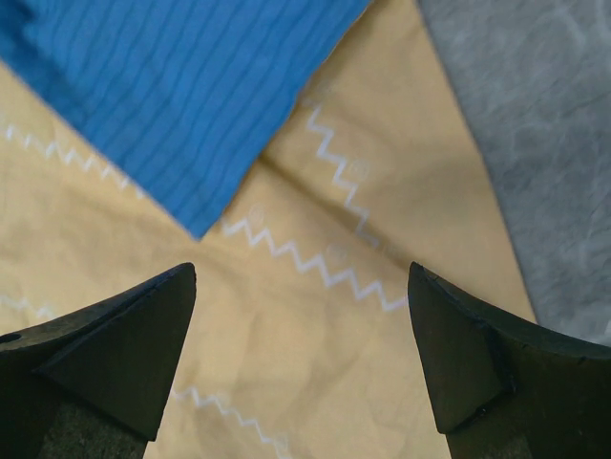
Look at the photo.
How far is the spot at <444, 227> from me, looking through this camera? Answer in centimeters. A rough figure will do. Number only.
21

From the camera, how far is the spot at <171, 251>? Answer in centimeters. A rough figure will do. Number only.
25

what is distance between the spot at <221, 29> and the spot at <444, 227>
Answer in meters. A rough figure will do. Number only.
0.16

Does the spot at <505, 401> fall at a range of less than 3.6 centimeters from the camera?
No.

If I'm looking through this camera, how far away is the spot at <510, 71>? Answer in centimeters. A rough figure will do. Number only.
19

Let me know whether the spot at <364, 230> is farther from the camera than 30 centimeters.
No.

